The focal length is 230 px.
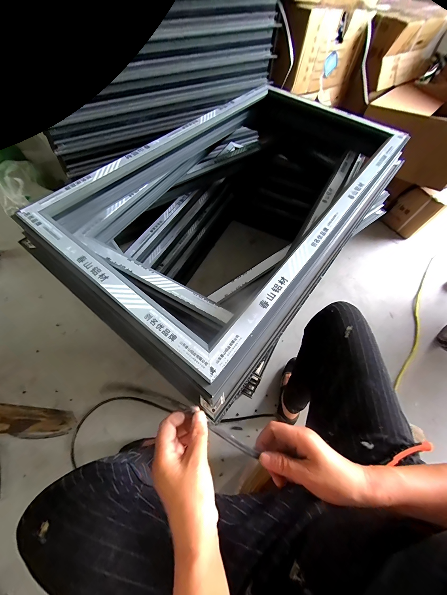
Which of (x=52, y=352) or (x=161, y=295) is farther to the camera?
(x=52, y=352)

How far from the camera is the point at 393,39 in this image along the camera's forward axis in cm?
93.5

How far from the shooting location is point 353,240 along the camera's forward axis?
1231 mm

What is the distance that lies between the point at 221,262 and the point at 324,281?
1.721 ft

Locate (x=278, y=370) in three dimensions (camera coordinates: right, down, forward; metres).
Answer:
(0.213, 0.281, 0.882)

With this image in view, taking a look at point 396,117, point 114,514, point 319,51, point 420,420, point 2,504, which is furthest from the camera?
point 396,117

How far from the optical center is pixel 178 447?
30.4cm

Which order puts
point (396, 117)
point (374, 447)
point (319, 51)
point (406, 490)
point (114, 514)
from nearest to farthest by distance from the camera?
point (406, 490), point (114, 514), point (374, 447), point (319, 51), point (396, 117)

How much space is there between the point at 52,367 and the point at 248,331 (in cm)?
92.6

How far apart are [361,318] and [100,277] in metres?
0.511

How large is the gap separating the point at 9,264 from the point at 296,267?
1289mm

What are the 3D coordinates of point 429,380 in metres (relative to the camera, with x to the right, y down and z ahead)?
(0.815, 0.329, 0.907)

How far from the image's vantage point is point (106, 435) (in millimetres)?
766

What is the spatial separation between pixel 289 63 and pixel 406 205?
0.871 metres

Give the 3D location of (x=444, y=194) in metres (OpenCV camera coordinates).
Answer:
(1.095, -0.514, 1.136)

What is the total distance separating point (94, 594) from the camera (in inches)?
11.11

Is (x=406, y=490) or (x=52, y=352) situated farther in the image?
(x=52, y=352)

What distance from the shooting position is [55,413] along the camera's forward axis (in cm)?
71.0

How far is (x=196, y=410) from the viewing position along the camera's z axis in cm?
31.1

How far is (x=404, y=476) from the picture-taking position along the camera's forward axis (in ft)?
0.902

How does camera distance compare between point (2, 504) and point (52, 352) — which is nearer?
point (2, 504)

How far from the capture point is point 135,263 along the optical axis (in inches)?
18.70

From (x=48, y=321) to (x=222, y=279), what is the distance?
80.3 centimetres
